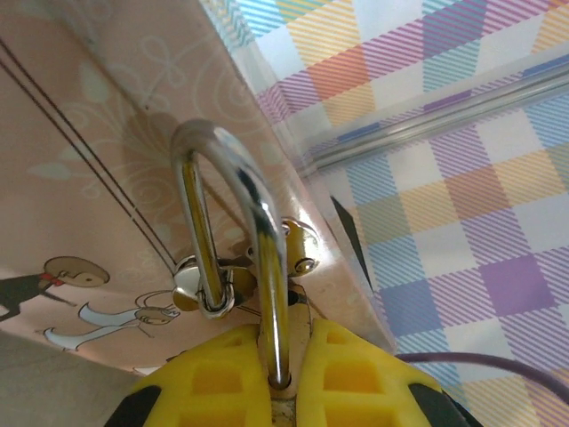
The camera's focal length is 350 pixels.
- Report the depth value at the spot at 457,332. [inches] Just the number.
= 23.3
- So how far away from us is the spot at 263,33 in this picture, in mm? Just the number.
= 459
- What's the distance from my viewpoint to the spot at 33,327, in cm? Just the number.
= 11.5
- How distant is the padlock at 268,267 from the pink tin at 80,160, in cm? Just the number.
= 5.2
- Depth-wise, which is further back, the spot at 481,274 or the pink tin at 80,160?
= spot at 481,274
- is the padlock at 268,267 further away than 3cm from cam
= yep
